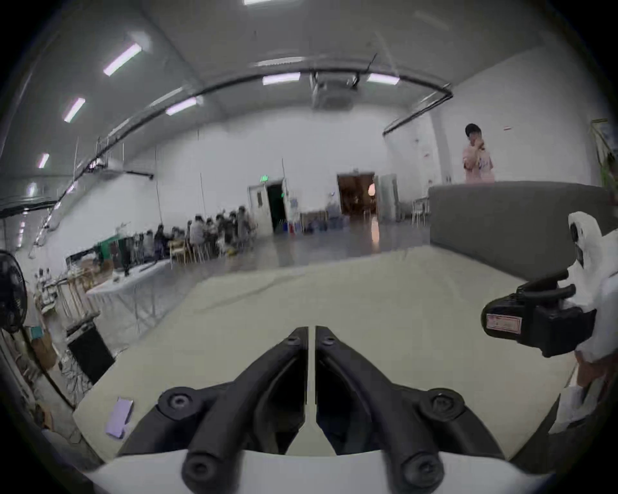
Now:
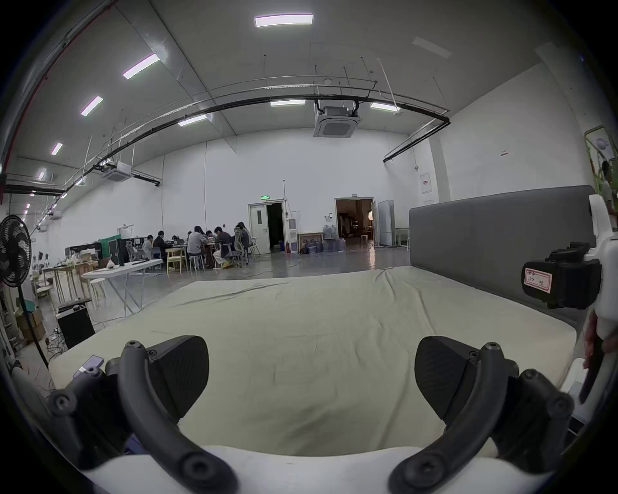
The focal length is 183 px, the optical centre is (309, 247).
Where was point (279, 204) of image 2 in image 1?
[279, 183]
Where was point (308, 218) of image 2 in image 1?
[310, 196]
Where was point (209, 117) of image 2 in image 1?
[199, 101]
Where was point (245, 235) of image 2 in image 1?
[246, 220]
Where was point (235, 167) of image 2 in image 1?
[230, 150]
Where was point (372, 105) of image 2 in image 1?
[371, 78]
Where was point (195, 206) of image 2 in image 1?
[192, 195]
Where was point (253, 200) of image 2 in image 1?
[252, 182]
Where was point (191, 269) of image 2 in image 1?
[195, 259]
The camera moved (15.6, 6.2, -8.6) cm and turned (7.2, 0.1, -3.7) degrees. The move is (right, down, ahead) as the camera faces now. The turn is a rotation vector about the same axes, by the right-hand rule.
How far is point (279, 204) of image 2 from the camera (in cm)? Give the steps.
Match in image 1: (279, 183)
Lens distortion: small
Without the rotation = (279, 183) rotated by (-7.2, -0.1, 3.7) degrees = (283, 206)
Disparity in x = 283 - 279 = 4 px, too small to triangulate
Estimated depth ≈ 726.0 cm
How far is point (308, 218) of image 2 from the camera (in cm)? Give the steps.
Match in image 1: (310, 196)
Lens distortion: small
Without the rotation = (310, 196) rotated by (-7.2, -0.1, 3.7) degrees = (312, 220)
Disparity in x = 312 - 308 = 4 px, too small to triangulate
Estimated depth ≈ 720.5 cm
